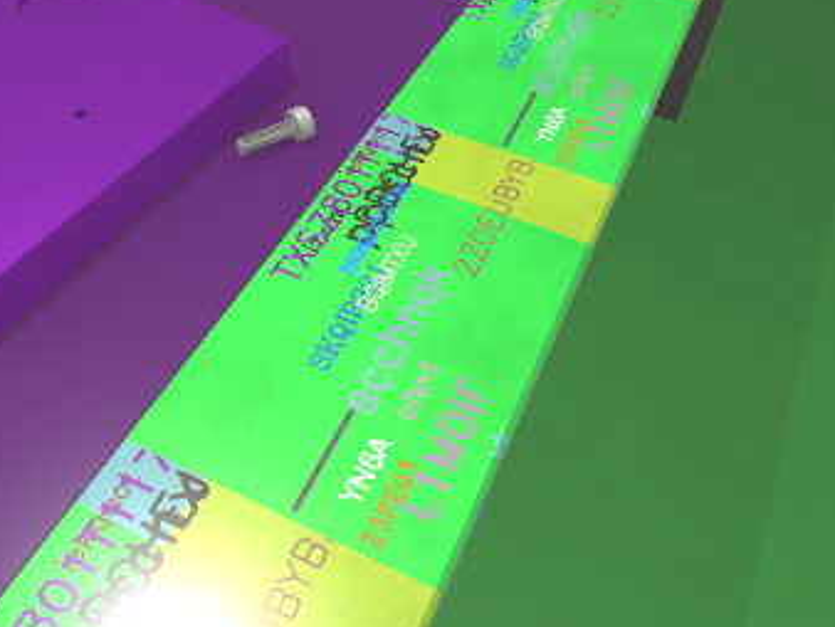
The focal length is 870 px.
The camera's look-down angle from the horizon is 52 deg.
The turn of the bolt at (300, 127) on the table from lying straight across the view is 35 deg.
